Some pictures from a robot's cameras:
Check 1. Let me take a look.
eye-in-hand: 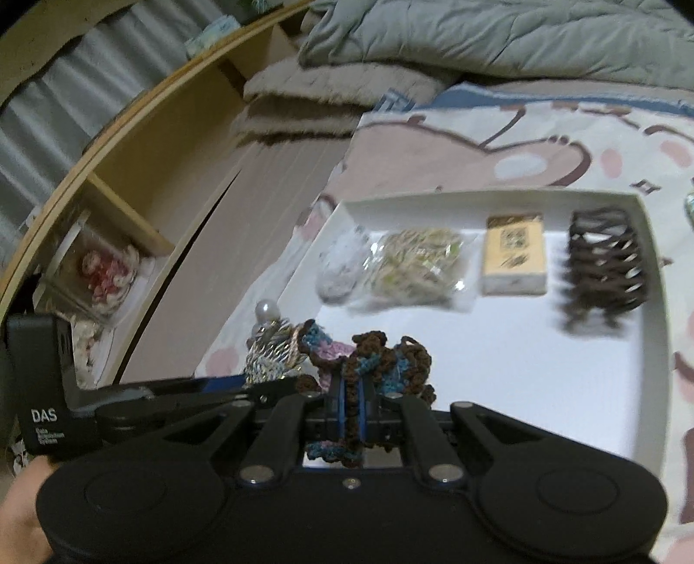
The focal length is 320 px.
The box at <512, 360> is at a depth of 21.6 cm.
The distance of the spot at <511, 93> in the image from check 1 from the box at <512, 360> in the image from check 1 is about 45.0 cm.
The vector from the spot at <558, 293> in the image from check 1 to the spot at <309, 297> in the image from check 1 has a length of 23.6 cm.
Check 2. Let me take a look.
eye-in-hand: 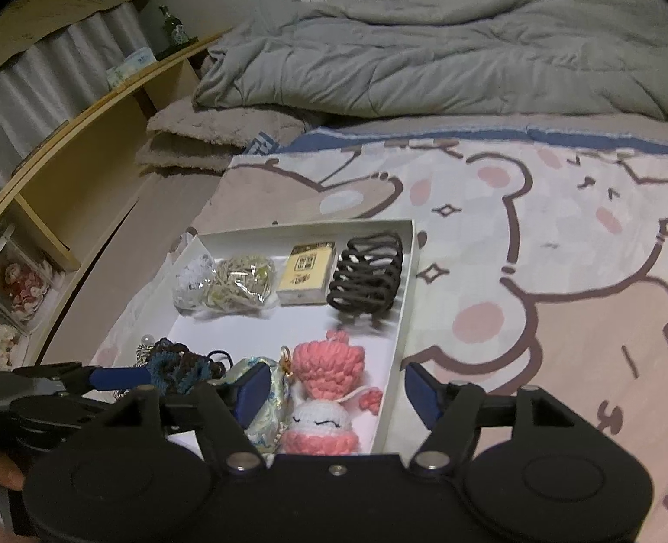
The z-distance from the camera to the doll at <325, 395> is 22.7 cm.
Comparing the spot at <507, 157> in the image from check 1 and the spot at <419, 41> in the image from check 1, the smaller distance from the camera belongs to the spot at <507, 157> in the image from check 1.
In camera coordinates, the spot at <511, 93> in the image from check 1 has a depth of 40.4 cm.
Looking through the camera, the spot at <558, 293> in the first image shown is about 22.3 cm away.
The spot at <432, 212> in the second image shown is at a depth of 38.1 cm.
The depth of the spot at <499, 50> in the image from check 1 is 40.0 cm.
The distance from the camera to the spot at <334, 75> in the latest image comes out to 57.9 cm.
